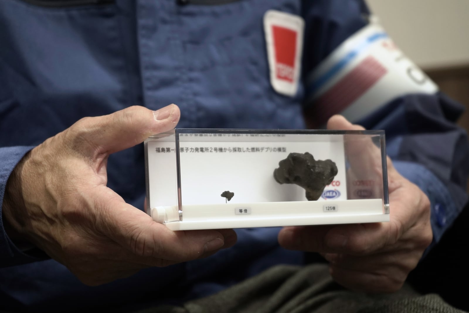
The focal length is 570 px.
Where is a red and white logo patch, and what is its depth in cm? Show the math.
Location: (284, 50)
Edges: (281, 11), (288, 95)
Apparent size = sqrt((288 - 281)**2 + (95 - 11)**2) = 84 px
Real size ~ 7.2 cm
Distance = focal length * real size / apparent size = 570 * 7.2 / 84 = 48.9 cm
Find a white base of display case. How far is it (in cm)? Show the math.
Location: (271, 214)
Edges: (153, 218), (388, 214)
Apparent size = sqrt((388 - 153)**2 + (218 - 214)**2) = 235 px
Real size ~ 12.5 cm
Distance = focal length * real size / apparent size = 570 * 12.5 / 235 = 30.3 cm
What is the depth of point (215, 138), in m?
0.31
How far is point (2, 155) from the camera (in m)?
0.33
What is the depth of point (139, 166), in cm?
43.1
